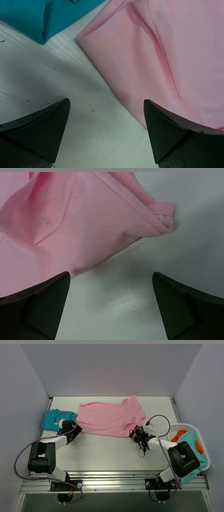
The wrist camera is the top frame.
> What's the sideways correction so the jaws line up with the pink hem @ <168, 52>?
right: 9.3 cm
> hand lined up w/ the teal shirt @ <35, 14> to within 4 cm? True or false?
false
> So how far away from us is the teal shirt @ <35, 14> in this picture?
10.4 cm
> How far in front of the end effector tip, along its axis, is the pink hem @ <168, 52>?
9.6 cm
